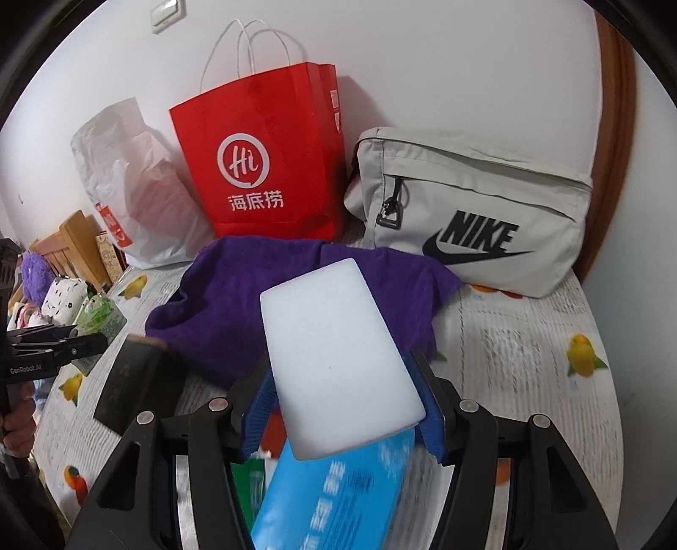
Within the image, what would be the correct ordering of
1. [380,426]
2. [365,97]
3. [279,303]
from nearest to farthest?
[380,426], [279,303], [365,97]

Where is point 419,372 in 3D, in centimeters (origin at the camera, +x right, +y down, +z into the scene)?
(2.8, 3.2, 9.1)

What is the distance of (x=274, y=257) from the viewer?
14.27 inches

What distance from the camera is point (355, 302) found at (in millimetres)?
111

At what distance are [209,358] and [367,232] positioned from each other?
248 millimetres

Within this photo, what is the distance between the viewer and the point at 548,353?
0.757 feet

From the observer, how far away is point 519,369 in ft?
0.742

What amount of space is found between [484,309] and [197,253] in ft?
1.543

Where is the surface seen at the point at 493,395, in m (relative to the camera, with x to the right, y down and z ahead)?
(0.148, 0.107, 0.213)

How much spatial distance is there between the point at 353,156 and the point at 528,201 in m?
0.249

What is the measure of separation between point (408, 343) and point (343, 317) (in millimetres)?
157

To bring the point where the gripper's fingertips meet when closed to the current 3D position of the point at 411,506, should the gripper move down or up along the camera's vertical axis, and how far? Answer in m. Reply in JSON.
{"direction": "down", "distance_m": 0.144}

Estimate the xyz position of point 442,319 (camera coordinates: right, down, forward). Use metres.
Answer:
(0.114, 0.037, 0.286)

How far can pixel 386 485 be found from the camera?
131 millimetres

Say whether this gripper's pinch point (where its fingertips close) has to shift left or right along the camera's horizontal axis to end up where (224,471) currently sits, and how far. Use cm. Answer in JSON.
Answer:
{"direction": "left", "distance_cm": 3.0}

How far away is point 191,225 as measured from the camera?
398 millimetres

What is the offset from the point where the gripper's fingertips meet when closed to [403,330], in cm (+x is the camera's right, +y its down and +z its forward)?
(6.1, 0.8, 13.6)

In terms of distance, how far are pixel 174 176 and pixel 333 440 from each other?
1.651ft

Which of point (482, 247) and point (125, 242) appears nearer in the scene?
point (482, 247)

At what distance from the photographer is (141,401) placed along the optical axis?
0.180 metres

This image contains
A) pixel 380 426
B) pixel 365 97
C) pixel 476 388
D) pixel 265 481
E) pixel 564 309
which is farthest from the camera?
pixel 365 97

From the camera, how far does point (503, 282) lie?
11.47 inches

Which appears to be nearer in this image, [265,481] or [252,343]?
[265,481]

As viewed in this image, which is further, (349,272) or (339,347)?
(349,272)

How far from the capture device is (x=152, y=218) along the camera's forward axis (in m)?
0.336

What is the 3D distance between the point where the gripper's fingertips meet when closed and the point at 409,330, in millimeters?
147

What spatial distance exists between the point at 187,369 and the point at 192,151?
1.013 ft
